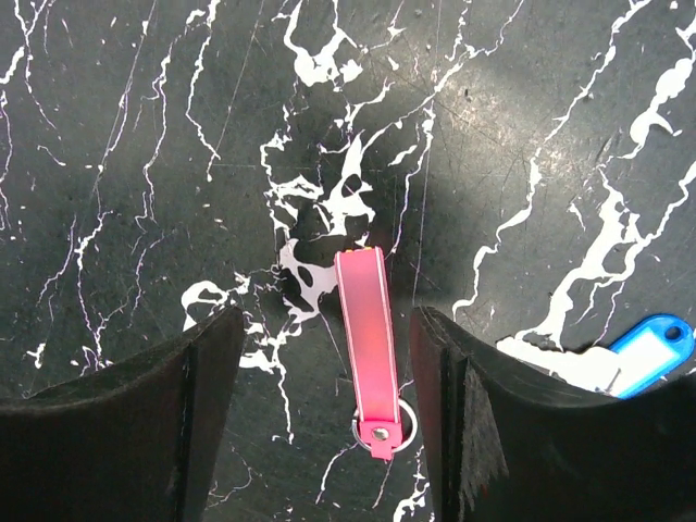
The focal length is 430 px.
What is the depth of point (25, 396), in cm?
22.3
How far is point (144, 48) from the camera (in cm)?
16.1
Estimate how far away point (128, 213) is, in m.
0.183
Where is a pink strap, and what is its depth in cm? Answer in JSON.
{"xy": [361, 277], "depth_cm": 15.5}
